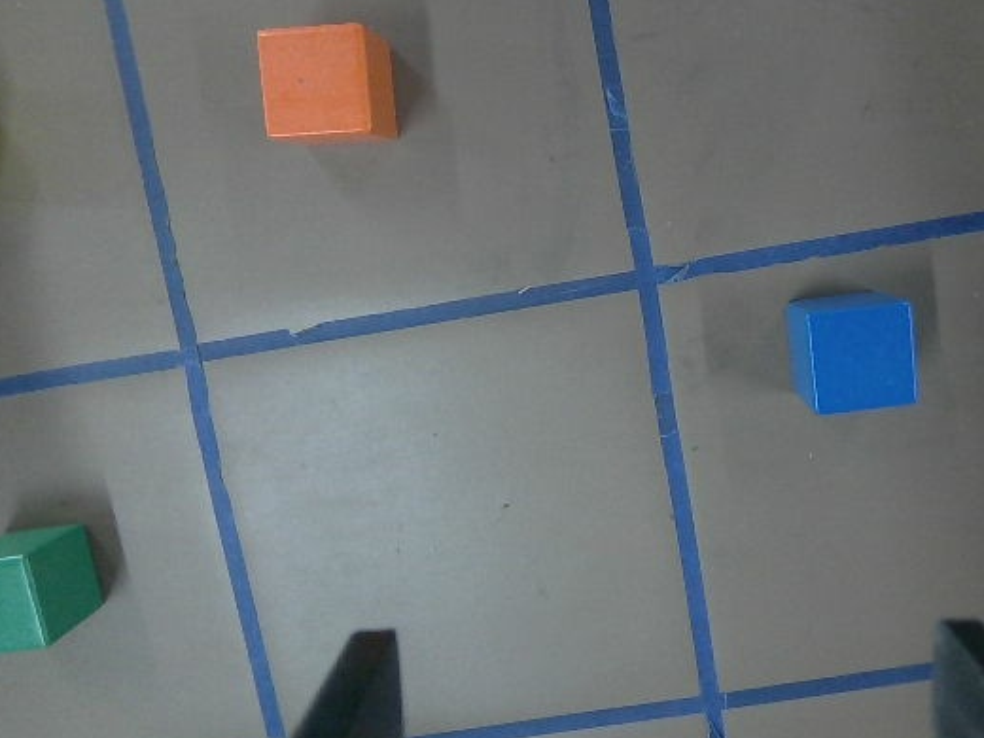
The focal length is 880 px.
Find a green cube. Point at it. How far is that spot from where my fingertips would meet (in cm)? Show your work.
Where the fingertips would meet: at (660, 644), depth ≈ 16.0 cm
Green cube: at (44, 587), depth ≈ 44.4 cm
Ahead = object depth − fingertip depth = 44.4 − 16.0 = 28.4 cm
Right of the fingertips ≈ -29.1 cm
Down from the fingertips ≈ 7.4 cm
Total distance = √(ahead² + right² + down²) = √(28.4² + (-29.1)² + 7.4²) = 41.3 cm
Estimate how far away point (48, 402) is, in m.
0.474
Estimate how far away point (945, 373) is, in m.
0.458
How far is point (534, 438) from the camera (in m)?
0.469
